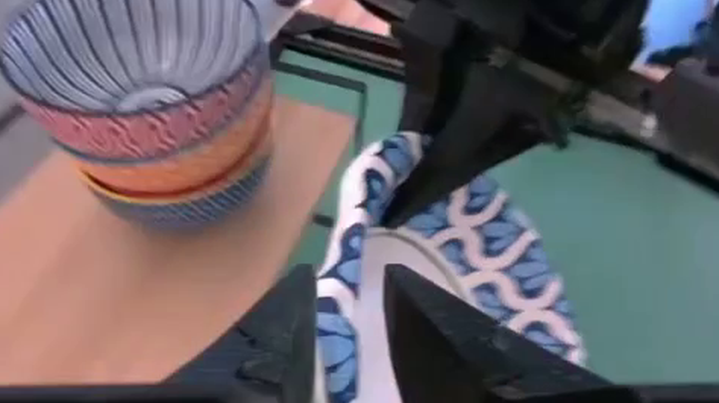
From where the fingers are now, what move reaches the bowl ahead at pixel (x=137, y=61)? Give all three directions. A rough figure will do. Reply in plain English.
You'd move 0.10 m to the left, 0.04 m up and 0.18 m forward.
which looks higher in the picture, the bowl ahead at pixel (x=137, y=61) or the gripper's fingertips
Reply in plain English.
In the picture, the bowl ahead at pixel (x=137, y=61) appears higher than the gripper's fingertips.
